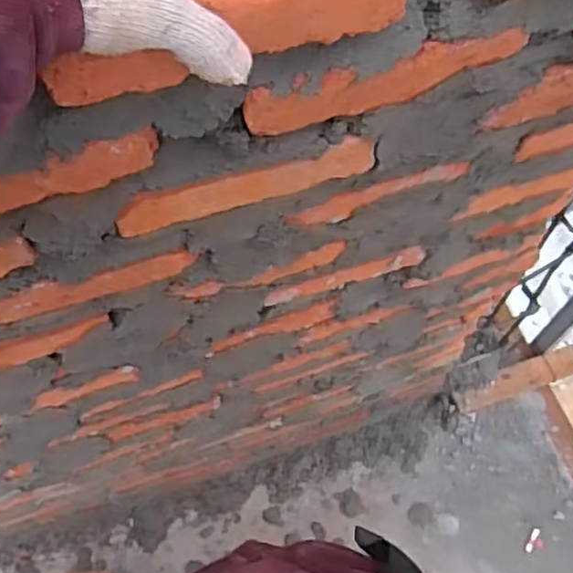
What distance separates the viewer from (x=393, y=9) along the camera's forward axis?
0.357m

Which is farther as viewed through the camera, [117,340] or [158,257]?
[117,340]

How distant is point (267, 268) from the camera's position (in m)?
0.603

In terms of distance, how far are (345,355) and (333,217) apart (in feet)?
1.306

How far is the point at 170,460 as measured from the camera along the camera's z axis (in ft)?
3.755

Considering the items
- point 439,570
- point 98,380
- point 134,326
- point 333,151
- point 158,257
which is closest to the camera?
point 333,151

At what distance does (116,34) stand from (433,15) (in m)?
0.206

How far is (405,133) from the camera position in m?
0.478

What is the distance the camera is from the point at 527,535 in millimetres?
1312

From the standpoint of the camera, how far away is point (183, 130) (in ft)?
1.296

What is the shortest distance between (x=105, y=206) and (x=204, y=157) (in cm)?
7.5

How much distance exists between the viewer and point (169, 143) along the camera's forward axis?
1.384ft

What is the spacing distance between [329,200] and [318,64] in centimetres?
15.8

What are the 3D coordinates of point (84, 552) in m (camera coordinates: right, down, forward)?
(-0.392, 0.509, 1.303)

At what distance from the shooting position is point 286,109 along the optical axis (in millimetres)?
408

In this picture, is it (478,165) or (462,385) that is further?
(462,385)

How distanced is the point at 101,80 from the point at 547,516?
1272mm

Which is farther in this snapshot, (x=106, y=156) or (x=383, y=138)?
(x=383, y=138)

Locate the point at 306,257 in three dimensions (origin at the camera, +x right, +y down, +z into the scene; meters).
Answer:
(0.017, -0.028, 0.607)

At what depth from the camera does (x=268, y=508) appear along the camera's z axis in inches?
52.39

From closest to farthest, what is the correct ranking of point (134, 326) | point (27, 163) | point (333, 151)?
1. point (27, 163)
2. point (333, 151)
3. point (134, 326)

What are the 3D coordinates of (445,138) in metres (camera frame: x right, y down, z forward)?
(0.122, -0.115, 0.503)

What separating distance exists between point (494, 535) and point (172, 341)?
0.924m
